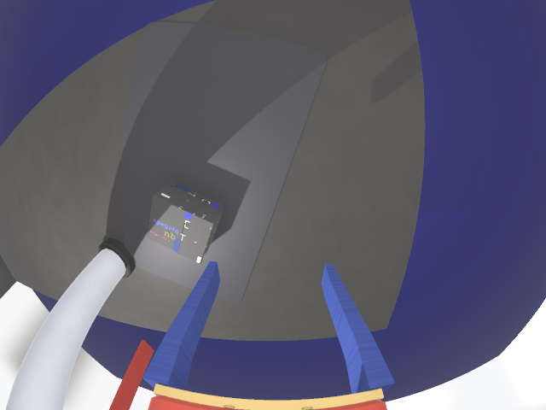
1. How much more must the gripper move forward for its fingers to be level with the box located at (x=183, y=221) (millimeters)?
103
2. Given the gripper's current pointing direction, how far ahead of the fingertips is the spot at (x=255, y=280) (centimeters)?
15.3
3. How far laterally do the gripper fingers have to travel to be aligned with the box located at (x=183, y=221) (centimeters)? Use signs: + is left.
+11.2
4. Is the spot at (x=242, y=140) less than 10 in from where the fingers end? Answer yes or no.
Yes.
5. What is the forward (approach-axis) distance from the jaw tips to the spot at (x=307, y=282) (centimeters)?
14.7
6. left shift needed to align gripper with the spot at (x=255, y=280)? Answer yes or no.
Yes.
